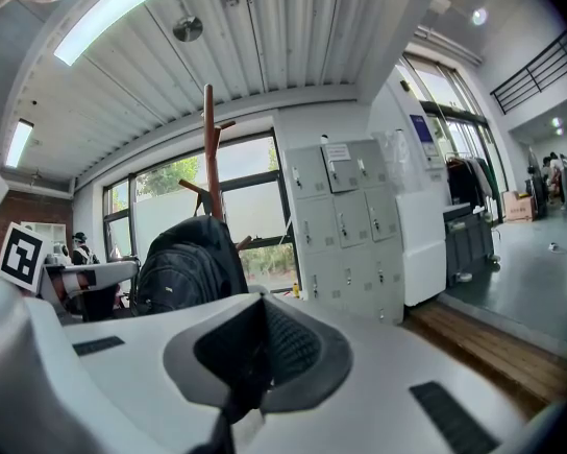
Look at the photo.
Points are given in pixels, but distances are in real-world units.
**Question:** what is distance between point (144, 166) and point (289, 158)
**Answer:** 2.52m.

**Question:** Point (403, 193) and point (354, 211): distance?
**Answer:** 0.59m.

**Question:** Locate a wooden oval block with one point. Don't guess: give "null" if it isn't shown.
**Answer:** null

